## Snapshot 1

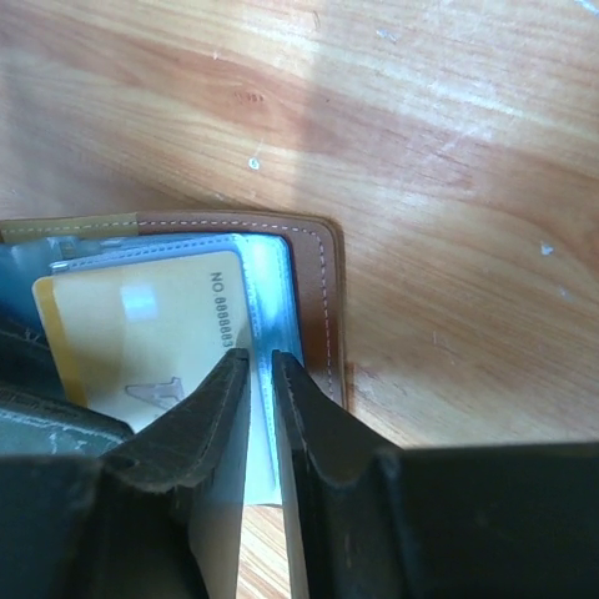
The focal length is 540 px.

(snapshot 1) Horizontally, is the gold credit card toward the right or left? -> Left
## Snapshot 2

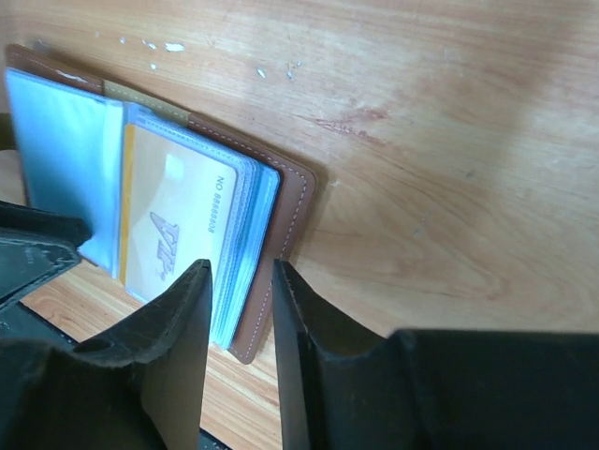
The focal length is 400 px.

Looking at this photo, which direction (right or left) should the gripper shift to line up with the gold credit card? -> Left
